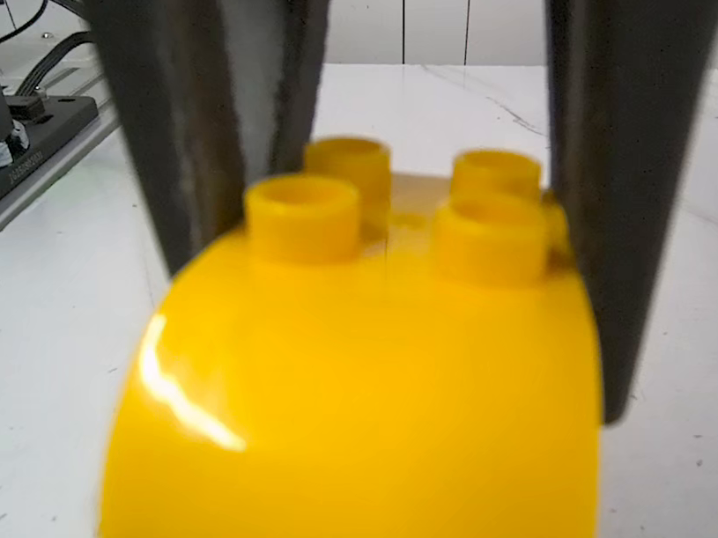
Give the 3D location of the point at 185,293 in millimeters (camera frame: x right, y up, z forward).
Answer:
(-15, -2, 54)

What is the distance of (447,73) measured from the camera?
0.490 metres

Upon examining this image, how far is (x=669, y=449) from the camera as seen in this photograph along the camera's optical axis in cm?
16.1

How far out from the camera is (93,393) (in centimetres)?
19.4

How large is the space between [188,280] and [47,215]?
0.279 meters

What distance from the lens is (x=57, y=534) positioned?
0.151 meters

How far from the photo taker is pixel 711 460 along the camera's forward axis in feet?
0.515

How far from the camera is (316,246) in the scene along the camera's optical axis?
0.054m

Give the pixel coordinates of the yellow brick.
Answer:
(359,461)

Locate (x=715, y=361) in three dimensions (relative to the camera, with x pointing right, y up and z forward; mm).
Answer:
(123, -30, 192)

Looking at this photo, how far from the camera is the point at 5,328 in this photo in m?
0.225

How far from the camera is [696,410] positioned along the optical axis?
0.567 feet
